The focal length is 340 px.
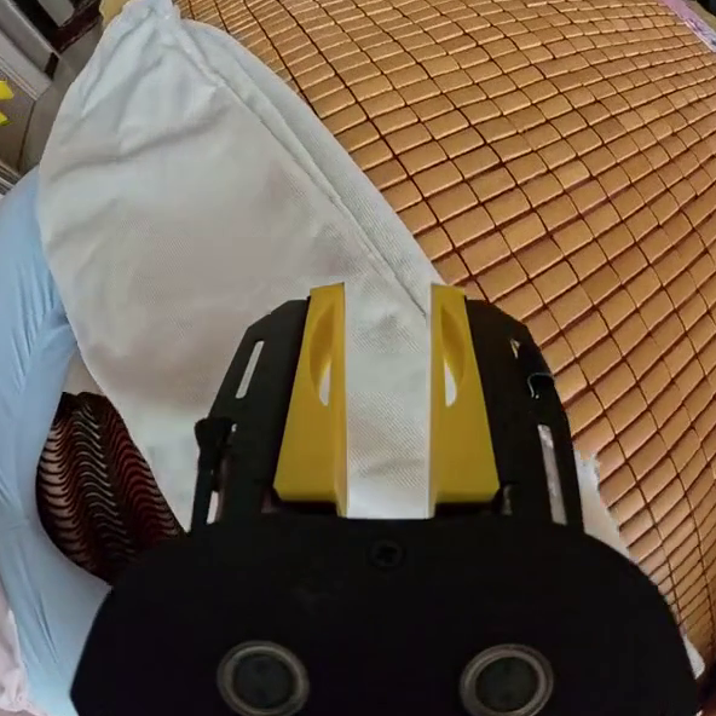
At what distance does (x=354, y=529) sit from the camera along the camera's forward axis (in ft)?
0.179

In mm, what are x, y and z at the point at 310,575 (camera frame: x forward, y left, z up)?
(50, 8, -35)

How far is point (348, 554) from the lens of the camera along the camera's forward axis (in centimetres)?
5.2

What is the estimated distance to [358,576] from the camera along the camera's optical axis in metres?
0.049

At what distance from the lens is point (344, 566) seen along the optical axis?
51mm

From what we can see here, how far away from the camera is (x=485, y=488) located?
0.208 feet

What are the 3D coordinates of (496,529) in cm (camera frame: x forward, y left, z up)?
(5.2, -2.2, -3.0)

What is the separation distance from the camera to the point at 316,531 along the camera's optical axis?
55 mm

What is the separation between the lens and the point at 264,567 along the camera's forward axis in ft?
0.166

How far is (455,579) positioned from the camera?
0.047m

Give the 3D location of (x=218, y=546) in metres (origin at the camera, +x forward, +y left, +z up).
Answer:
(0.053, 0.024, -0.033)

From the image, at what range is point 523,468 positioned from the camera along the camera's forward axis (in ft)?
0.212
